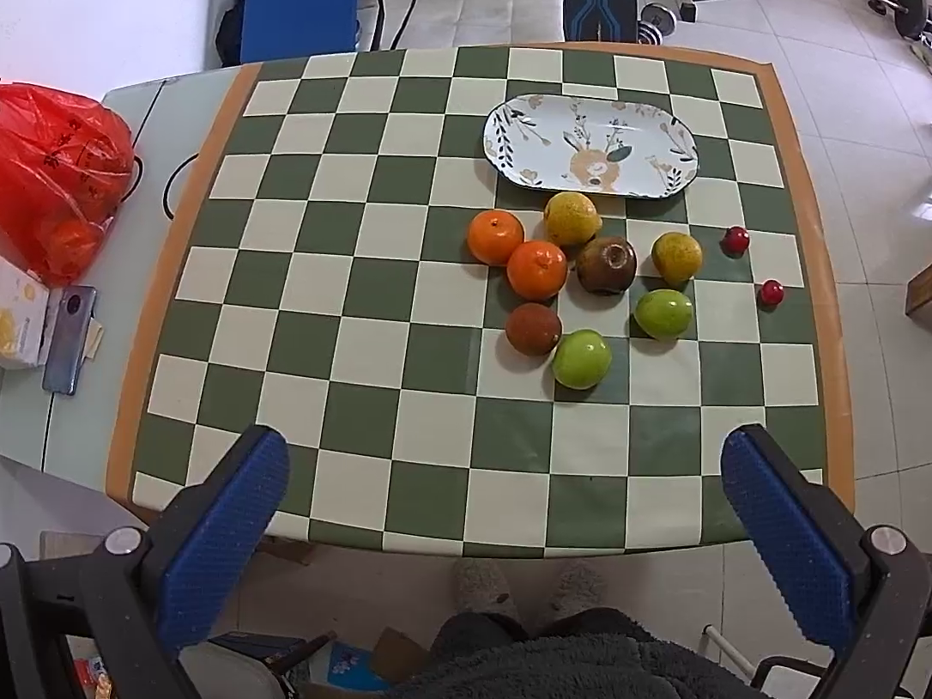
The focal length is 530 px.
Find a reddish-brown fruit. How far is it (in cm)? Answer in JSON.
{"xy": [532, 329], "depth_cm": 52.6}
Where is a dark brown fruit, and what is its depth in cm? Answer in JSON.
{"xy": [605, 264], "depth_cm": 54.7}
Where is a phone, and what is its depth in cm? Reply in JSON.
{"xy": [69, 327], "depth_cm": 55.6}
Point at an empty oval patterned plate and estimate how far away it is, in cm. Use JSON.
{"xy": [590, 151], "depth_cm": 66.6}
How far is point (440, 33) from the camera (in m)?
1.22
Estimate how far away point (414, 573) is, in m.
1.05
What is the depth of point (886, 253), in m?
1.43
